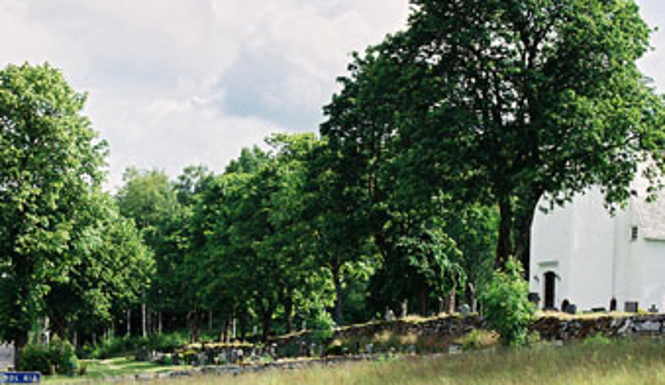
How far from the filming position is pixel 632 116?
33372 mm

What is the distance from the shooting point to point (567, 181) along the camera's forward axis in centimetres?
3473

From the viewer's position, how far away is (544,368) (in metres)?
21.7

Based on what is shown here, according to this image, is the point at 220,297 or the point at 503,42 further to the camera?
the point at 220,297

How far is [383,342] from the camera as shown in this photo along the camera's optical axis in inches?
1539

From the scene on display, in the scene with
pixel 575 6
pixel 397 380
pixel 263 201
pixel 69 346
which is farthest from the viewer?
pixel 263 201

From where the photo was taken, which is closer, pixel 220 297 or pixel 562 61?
pixel 562 61

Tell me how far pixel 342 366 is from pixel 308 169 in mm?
20365

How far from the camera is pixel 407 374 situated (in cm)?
2349

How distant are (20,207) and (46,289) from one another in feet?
13.4

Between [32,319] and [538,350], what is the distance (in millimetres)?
27522

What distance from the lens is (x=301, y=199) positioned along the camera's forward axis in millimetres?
47049

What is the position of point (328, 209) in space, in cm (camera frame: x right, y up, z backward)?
(-18, -73, -4570)

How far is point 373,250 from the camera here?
1915 inches

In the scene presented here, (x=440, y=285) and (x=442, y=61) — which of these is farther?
(x=440, y=285)

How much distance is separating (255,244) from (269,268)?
3470mm

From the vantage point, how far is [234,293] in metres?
62.2

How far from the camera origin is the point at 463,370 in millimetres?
23149

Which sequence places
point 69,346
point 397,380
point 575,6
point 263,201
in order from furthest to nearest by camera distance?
point 263,201, point 69,346, point 575,6, point 397,380

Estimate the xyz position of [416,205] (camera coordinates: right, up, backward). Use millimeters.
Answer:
(3041, -454, -37243)

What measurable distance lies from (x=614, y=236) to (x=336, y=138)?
13.0 m

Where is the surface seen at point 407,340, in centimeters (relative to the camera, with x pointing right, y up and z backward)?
(275, -546, -3826)

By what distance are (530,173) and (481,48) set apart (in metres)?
4.99
